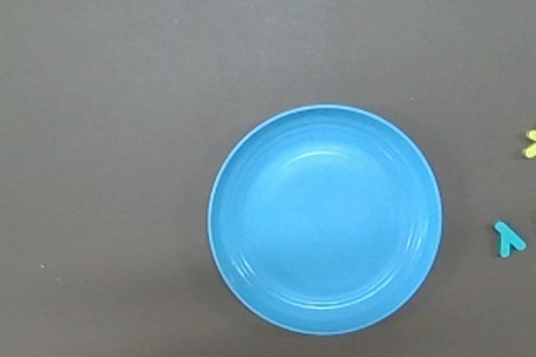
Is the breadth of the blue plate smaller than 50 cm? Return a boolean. True
